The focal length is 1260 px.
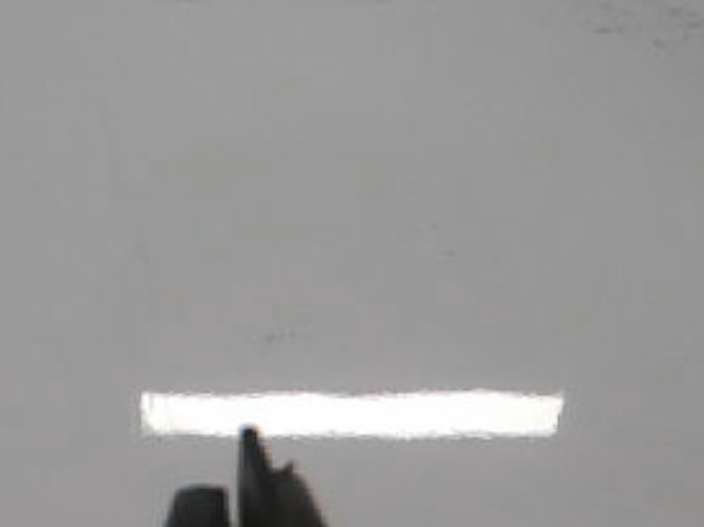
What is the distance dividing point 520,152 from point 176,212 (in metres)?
0.097

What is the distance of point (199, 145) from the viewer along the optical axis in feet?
1.155

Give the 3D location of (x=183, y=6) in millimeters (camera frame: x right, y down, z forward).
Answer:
(-48, -74, 359)

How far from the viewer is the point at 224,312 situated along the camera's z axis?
0.345 meters

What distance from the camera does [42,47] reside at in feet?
1.160

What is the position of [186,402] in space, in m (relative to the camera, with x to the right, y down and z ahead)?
(-0.045, 0.038, 0.340)

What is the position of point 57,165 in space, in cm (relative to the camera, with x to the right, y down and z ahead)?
(-8.2, -2.7, 34.8)

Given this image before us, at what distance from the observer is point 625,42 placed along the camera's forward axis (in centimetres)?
36.6

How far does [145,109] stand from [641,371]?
0.503 feet

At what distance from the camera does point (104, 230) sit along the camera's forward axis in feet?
1.136

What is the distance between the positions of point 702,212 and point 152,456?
0.164 m

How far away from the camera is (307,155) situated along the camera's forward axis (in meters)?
0.354

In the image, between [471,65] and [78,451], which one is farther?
[471,65]

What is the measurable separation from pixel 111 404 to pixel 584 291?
13.2 centimetres

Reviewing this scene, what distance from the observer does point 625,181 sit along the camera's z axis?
0.359m

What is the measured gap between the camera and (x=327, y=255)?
0.350m

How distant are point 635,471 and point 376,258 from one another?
8.8cm

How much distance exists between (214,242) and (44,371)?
0.191ft

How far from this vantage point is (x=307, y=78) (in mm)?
358
